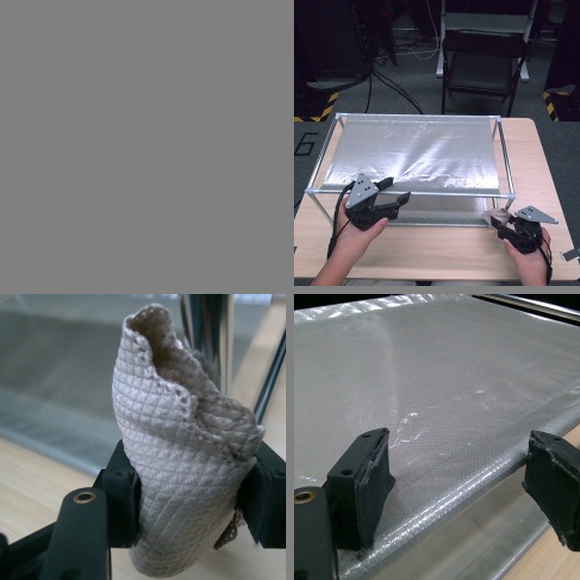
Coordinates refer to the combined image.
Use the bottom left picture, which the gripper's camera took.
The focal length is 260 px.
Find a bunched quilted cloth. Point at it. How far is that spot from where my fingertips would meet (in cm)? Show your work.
Where the fingertips would meet: at (185, 451), depth ≈ 11.2 cm
Bunched quilted cloth: at (181, 455), depth ≈ 7.0 cm
Forward = object depth − fingertip depth = 7.0 − 11.2 = -4.2 cm
Right of the fingertips ≈ -0.4 cm
Down from the fingertips ≈ -0.1 cm
Straight-line distance = √(forward² + right² + down²) = √((-4.2)² + (-0.4)² + (-0.1)²) = 4.2 cm
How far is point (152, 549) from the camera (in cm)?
8.3
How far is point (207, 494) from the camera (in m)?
0.073
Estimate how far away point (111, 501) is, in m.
0.074
